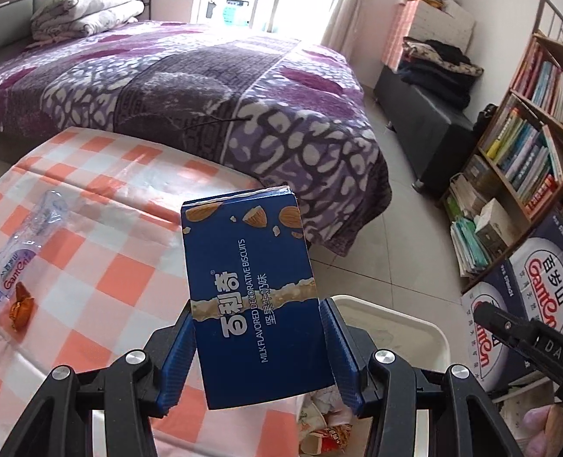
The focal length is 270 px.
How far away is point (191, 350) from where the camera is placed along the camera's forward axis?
3.78 inches

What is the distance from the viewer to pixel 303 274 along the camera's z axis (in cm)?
11.5

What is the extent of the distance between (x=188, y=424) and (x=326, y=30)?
2.46 metres

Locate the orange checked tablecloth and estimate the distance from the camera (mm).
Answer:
[100, 257], 275 mm

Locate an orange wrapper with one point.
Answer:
[20, 310]

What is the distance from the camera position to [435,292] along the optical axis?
0.76 meters

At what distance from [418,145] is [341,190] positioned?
0.96 meters

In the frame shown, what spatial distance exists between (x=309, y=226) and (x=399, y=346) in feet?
0.89

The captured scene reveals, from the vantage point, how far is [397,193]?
3.569 feet

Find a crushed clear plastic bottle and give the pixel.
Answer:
(23, 247)

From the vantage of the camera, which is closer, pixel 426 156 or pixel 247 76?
pixel 247 76

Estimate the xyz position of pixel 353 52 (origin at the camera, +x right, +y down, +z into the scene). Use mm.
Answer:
(656, -1533, 1906)

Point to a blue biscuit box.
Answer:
(252,296)

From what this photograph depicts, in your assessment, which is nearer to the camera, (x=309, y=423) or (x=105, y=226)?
(x=105, y=226)

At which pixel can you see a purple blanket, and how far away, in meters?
(197,83), 0.472 meters

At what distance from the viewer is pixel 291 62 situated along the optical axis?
79.0 centimetres

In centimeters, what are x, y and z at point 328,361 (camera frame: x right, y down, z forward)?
(2.1, 5.7, 10.4)

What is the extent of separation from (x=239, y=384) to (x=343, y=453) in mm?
469

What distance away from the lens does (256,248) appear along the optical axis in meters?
0.12

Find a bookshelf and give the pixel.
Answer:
(539, 126)

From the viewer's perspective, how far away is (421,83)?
1284mm

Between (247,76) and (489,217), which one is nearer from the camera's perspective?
(247,76)

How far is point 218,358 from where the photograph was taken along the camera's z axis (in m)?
0.10
